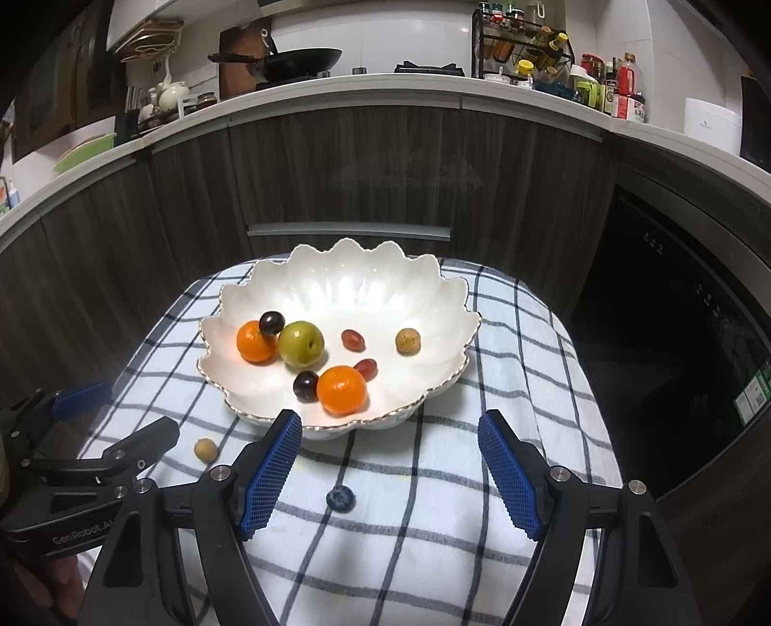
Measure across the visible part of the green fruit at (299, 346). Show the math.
True span ≈ 4.9 cm
Edges: (277, 353), (324, 339)
Span in the image = √((324 − 277)² + (353 − 339)²) = 49 px
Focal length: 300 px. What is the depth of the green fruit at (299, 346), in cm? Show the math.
Distance from the camera = focal length × true span ÷ span in the image = 300 × 4.9 ÷ 49 = 30.0 cm
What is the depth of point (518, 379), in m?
0.281
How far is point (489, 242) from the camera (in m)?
0.721
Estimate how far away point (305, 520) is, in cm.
19.2
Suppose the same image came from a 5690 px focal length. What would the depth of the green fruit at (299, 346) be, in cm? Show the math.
Distance from the camera = focal length × true span ÷ span in the image = 5690 × 4.9 ÷ 49 = 569.0 cm
